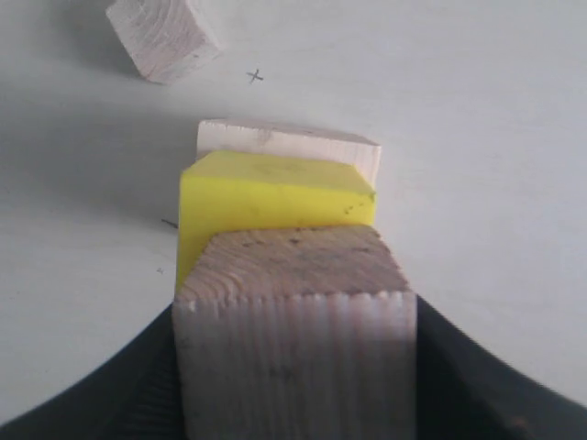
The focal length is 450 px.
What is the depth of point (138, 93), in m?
0.276
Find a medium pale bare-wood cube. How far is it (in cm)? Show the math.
Pixel: (294, 320)
Opposite edges: (175, 333), (415, 333)
Size in the image = 415 - 175 = 240 px
Physical size ≈ 4.8 cm
Depth = focal length × physical size / size in the image = 450 × 4.8 / 240 = 9.0 cm
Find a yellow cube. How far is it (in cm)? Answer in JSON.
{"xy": [231, 192], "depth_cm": 14.0}
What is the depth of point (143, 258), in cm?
29.6
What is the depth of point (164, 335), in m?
0.090
